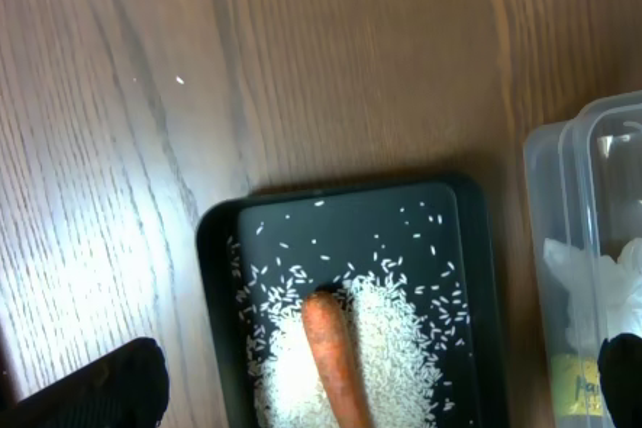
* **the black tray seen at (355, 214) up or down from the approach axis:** down
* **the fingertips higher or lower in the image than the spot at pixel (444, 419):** higher
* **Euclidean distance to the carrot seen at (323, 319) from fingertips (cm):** 23.1
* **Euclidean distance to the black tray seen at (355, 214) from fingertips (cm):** 24.5
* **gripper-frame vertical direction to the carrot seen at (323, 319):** down
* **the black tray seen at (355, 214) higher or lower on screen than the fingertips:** higher
